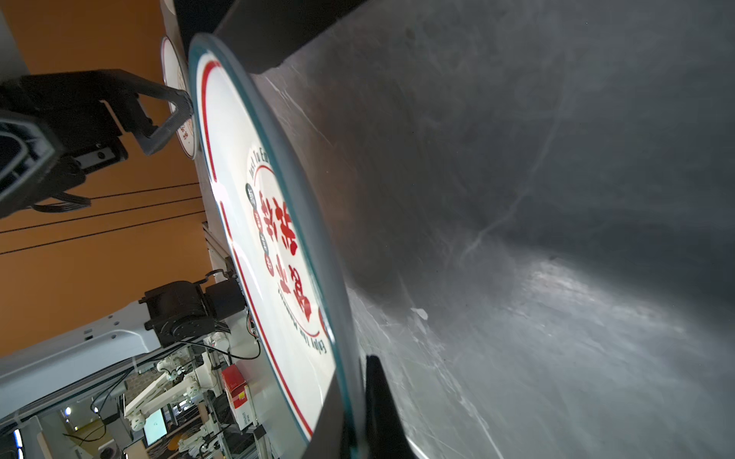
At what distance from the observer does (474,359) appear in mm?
156

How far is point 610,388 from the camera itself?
4.29 inches

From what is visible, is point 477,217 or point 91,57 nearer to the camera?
point 477,217

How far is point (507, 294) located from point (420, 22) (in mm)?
138

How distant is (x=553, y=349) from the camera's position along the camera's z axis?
12.2cm

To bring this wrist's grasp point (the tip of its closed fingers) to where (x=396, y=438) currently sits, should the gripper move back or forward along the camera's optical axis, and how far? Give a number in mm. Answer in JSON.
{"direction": "back", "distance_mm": 35}

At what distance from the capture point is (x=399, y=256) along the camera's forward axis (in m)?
0.183

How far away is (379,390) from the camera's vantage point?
75 mm

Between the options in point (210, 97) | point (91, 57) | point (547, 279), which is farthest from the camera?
point (91, 57)

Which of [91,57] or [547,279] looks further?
[91,57]

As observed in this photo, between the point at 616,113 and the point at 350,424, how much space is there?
12.6 cm

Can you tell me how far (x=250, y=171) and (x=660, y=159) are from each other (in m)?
0.163

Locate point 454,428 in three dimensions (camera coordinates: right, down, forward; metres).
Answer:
(0.067, 0.135, 0.183)

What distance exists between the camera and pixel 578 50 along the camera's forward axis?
9.3 centimetres

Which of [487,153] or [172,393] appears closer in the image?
[487,153]

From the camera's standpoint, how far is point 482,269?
0.457 feet

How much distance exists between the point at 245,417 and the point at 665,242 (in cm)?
96.3

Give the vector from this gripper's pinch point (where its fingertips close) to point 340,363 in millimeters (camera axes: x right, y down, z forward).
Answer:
(-5, -19, -32)

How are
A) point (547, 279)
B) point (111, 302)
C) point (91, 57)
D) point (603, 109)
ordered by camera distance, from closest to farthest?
point (603, 109) < point (547, 279) < point (91, 57) < point (111, 302)

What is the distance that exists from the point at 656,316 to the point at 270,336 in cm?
21.1

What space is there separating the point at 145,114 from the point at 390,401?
0.962ft

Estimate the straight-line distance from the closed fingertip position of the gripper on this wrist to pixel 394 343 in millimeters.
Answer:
125

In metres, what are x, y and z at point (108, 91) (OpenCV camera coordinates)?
(-0.213, -0.105, 0.218)

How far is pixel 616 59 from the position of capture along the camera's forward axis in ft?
0.284

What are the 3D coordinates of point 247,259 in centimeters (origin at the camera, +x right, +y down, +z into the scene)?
(-8.5, 2.5, 19.5)

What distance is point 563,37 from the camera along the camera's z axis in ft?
0.311

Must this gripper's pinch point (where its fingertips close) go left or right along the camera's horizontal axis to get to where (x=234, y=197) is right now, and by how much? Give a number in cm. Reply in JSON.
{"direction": "left", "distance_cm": 8.2}
